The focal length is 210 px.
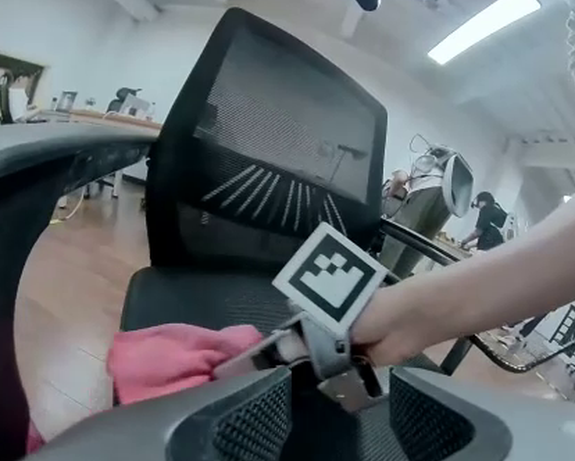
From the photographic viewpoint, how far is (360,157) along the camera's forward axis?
18.30 inches

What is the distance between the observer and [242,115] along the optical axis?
34.9 centimetres

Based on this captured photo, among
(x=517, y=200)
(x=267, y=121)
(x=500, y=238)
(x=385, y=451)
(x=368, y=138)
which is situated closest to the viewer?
(x=385, y=451)

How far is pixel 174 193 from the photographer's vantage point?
303 mm

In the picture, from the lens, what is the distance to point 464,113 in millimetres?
2132

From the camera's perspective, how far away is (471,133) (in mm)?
2198

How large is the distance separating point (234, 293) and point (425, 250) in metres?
0.370

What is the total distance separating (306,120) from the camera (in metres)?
0.415

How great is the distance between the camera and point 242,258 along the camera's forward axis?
1.334 ft

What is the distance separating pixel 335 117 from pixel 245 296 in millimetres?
413

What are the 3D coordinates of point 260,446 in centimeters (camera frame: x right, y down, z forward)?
(-1.7, 8.6, 6.0)

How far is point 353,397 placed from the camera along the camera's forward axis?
147 millimetres

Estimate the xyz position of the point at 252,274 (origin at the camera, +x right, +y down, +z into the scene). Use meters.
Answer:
(-0.071, 0.084, 0.415)

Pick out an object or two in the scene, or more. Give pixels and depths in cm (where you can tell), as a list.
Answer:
- cloth (171, 358)
- backrest (267, 129): 37.4 cm

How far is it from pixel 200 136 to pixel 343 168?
0.282 meters

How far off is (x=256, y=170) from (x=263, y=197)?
0.048 m

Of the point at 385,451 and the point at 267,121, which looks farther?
the point at 267,121

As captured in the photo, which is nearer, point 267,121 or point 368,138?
point 267,121
